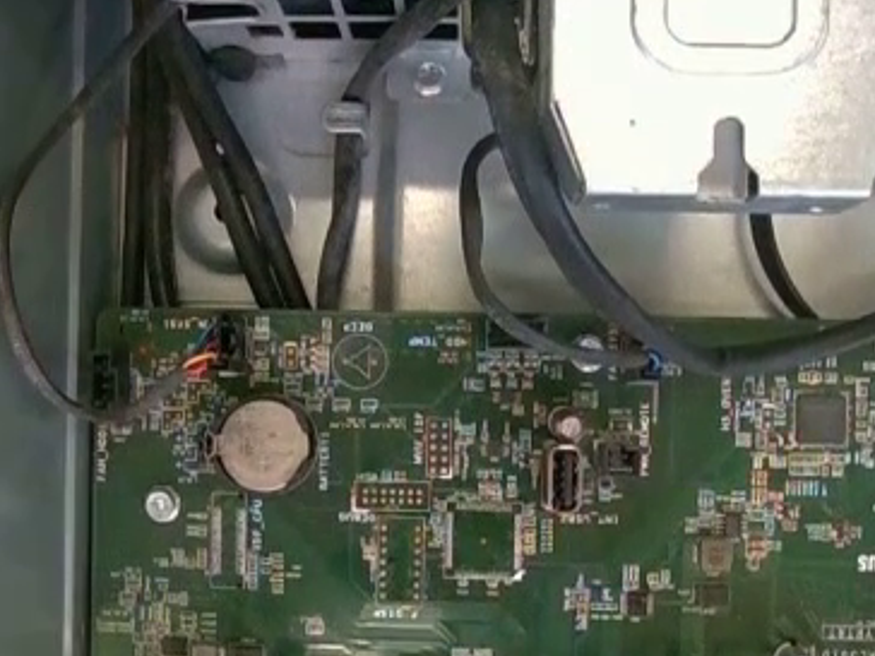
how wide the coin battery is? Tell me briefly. Maybe 20 millimeters.
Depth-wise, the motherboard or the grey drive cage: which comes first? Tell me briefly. Looks like the grey drive cage.
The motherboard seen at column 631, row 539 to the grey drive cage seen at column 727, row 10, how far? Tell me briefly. Around 117 millimeters.
